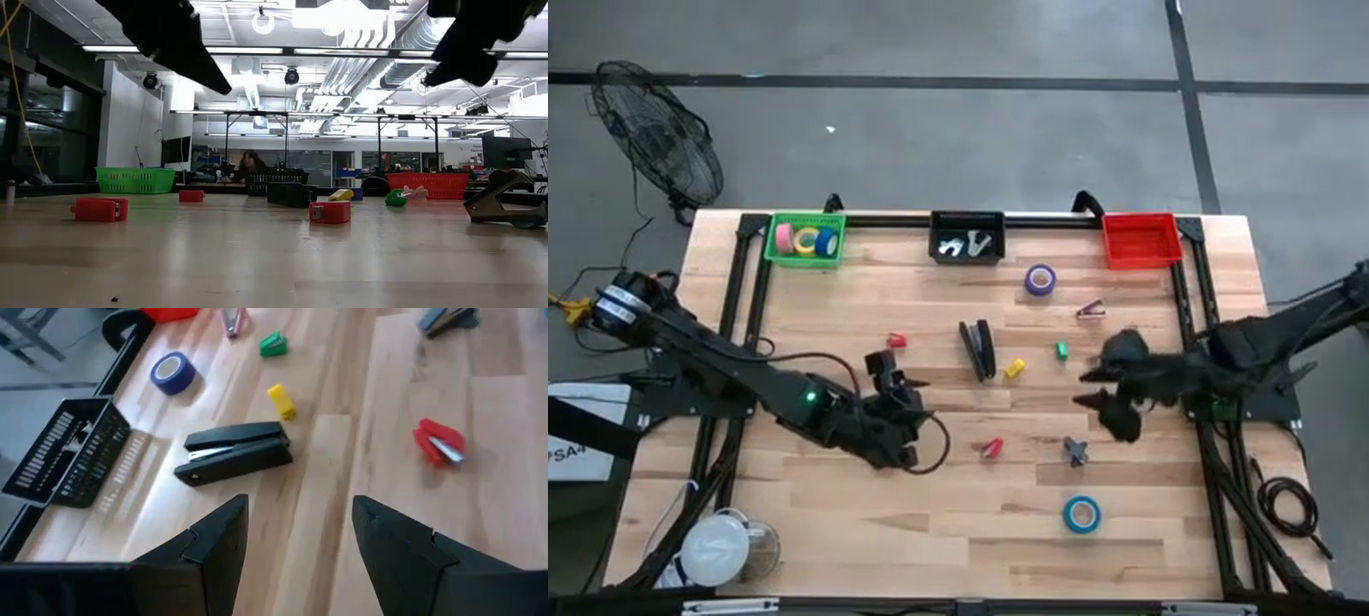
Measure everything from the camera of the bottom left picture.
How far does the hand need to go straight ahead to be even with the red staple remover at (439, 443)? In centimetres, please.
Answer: 12.1 centimetres.
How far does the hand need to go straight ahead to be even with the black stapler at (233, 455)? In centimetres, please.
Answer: 16.1 centimetres.
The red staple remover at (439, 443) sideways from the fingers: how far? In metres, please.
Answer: Right 0.123 metres.
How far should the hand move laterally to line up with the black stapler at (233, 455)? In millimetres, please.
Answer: Left 52 millimetres.
